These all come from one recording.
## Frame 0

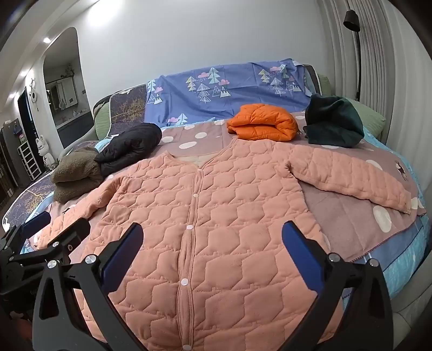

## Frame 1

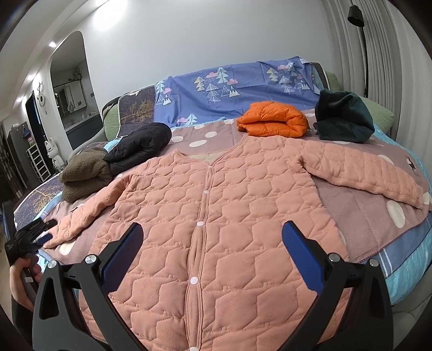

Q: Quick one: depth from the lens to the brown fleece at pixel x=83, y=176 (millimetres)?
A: 499
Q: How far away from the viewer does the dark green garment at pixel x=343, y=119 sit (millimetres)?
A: 419
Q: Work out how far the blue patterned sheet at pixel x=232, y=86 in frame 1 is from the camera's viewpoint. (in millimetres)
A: 1150
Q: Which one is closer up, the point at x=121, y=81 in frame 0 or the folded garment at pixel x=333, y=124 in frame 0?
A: folded garment at pixel x=333, y=124 in frame 0
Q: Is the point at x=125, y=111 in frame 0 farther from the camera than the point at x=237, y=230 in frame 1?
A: Yes
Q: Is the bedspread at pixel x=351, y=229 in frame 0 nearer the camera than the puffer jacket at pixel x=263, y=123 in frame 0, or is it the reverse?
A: bedspread
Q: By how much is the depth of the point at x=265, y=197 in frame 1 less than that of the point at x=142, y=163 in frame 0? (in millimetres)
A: 196
